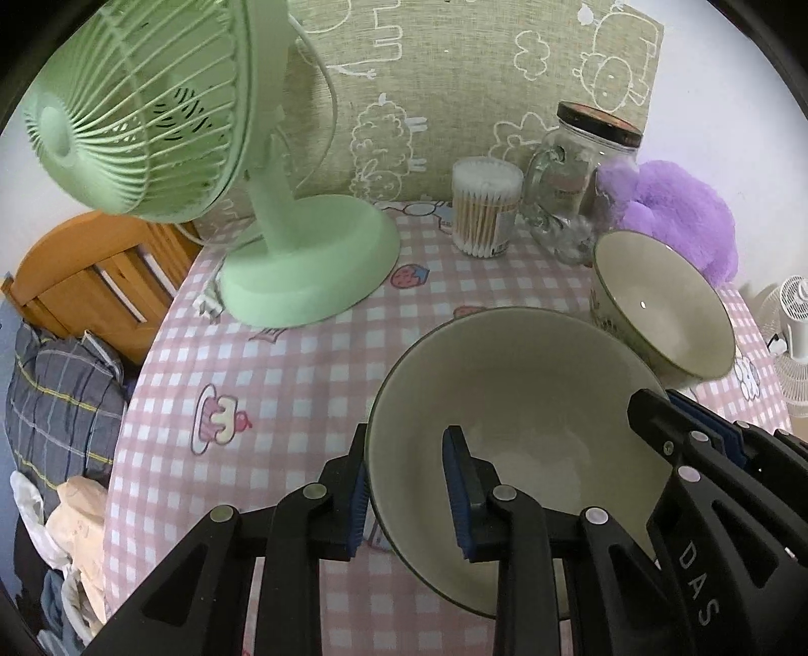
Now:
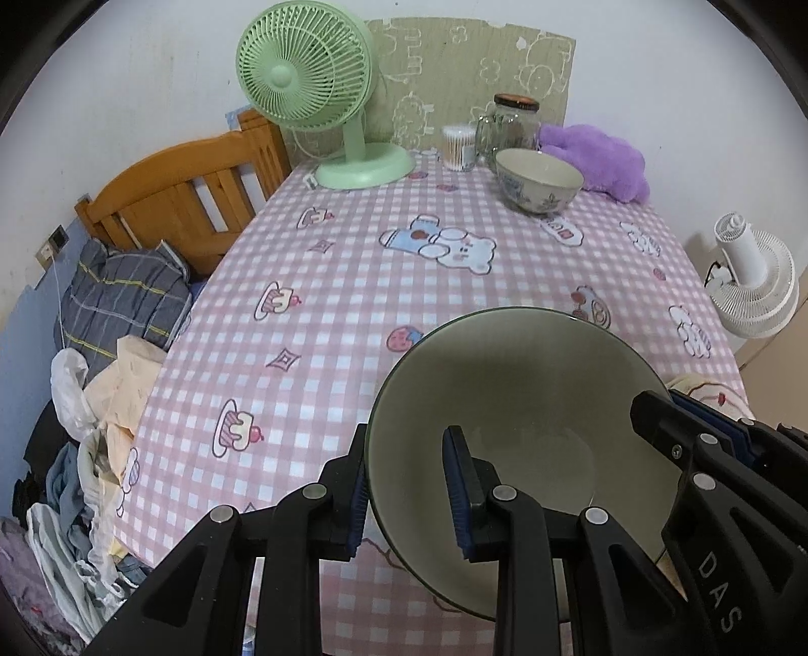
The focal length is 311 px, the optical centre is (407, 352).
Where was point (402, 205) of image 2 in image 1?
hidden
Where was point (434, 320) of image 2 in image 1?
out of view
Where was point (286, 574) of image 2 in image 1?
on the gripper
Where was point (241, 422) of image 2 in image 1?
out of view
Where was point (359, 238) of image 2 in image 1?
hidden
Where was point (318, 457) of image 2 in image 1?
out of view
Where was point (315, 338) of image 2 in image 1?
out of view
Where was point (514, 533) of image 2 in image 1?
on the gripper
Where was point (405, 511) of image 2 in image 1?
on the gripper
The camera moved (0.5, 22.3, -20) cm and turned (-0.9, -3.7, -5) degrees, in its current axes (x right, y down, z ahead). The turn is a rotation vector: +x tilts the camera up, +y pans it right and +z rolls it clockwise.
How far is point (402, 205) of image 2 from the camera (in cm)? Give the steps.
Same point in image 1: hidden, so can't triangulate
Estimated depth ≈ 39.3 cm
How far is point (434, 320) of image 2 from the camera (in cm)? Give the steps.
Same point in image 1: out of view, so can't triangulate
Estimated depth ≈ 28.3 cm
